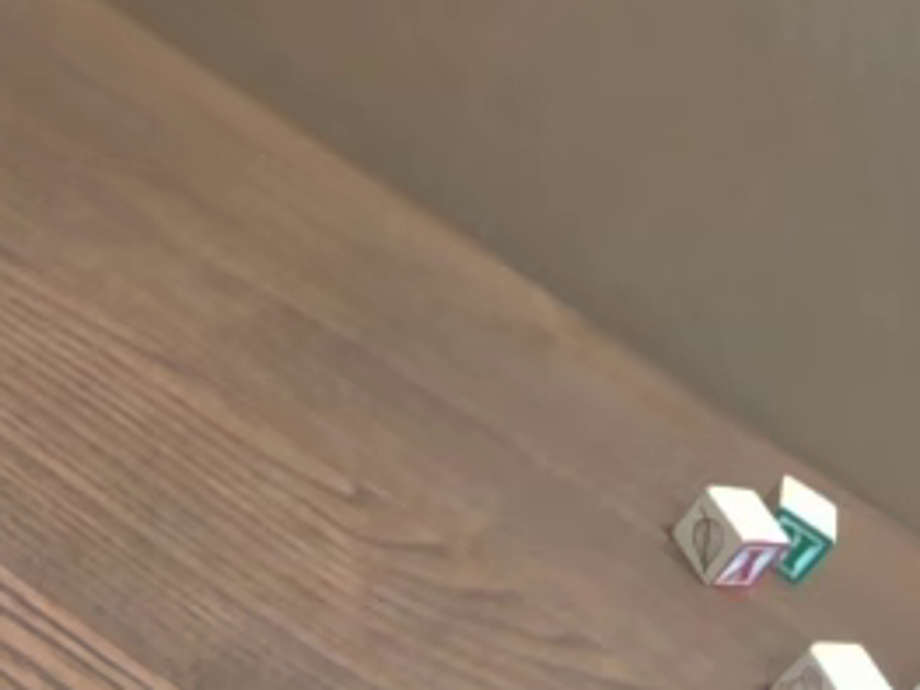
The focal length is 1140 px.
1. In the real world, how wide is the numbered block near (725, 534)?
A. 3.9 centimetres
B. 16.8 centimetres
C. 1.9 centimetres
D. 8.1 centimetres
A. 3.9 centimetres
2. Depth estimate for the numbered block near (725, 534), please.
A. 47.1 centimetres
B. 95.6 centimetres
A. 47.1 centimetres
